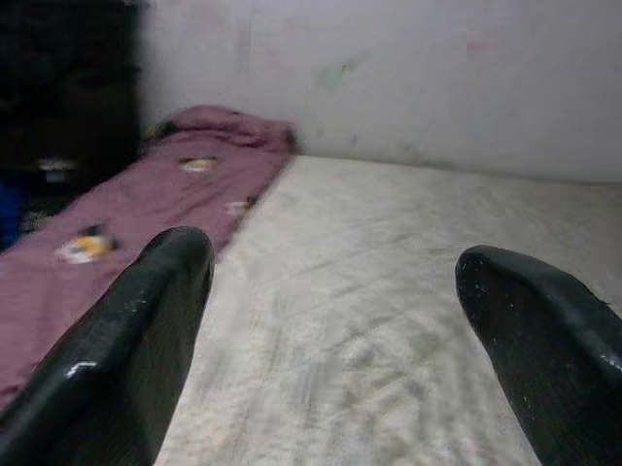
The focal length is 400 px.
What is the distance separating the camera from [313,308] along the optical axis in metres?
0.708

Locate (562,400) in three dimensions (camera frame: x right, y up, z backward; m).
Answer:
(0.042, -0.028, -0.066)

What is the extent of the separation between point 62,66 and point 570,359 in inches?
50.12

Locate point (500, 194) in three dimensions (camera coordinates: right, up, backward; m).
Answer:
(0.570, 0.115, -1.199)

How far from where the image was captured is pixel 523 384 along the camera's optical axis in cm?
7.7

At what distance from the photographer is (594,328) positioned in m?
0.062

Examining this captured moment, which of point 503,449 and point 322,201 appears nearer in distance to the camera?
point 503,449

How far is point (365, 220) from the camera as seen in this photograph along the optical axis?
1.002m

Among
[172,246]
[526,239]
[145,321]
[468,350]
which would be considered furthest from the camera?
[526,239]

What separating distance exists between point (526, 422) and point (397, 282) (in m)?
0.725

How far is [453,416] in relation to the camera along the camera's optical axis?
531 millimetres

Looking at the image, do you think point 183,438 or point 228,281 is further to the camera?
point 228,281

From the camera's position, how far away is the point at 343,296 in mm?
742

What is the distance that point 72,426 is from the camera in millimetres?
51

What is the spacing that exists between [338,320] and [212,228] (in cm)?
37.5

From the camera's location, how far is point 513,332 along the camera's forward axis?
3.15 inches

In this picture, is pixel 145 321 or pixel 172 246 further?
pixel 172 246

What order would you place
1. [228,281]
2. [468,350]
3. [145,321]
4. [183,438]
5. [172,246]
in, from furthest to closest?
[228,281], [468,350], [183,438], [172,246], [145,321]

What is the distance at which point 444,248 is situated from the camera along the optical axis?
35.81 inches

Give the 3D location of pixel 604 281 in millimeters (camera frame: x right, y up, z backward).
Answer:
(619, -103, -832)

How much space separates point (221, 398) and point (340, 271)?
35.7cm

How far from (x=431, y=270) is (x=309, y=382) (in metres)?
0.389

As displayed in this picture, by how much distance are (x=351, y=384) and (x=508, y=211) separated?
77.3cm
